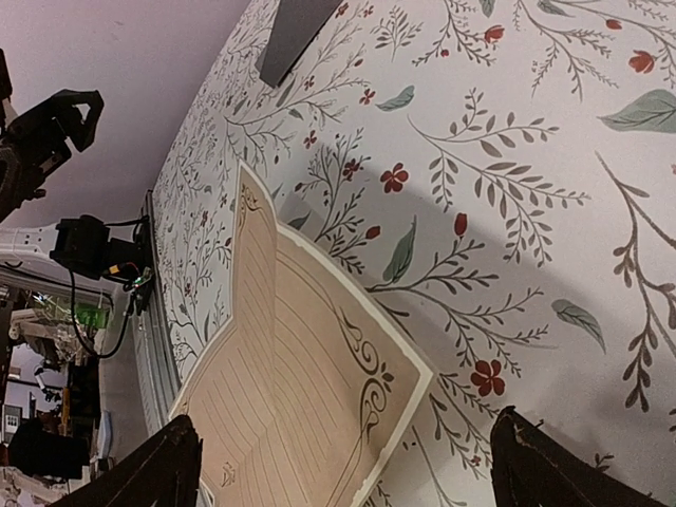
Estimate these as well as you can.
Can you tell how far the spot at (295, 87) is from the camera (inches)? 11.3
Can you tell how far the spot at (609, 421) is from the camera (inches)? 3.2
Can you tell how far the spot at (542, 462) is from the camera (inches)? 2.3
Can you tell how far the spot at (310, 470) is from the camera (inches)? 6.0
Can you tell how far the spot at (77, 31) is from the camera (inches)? 17.7
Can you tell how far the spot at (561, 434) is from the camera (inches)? 3.6
